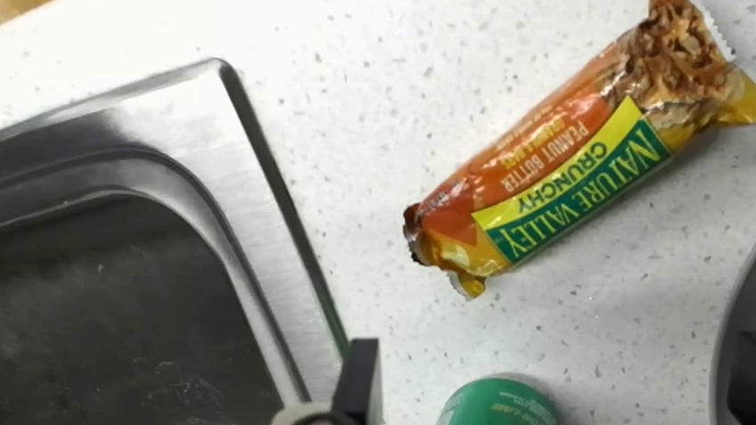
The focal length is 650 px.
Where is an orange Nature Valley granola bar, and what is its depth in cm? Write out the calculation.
Location: (660, 87)
Opposite edges: (441, 268), (723, 43)
Span in the image = sqrt((723 - 441)^2 + (268 - 43)^2) = 361 px
Real span: about 12.0 cm
Distance from the camera = focal length * real span / span in the image = 650 * 12.0 / 361 = 21.6 cm
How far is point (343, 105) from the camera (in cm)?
25.6
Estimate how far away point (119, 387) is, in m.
0.361
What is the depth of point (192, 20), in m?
0.259
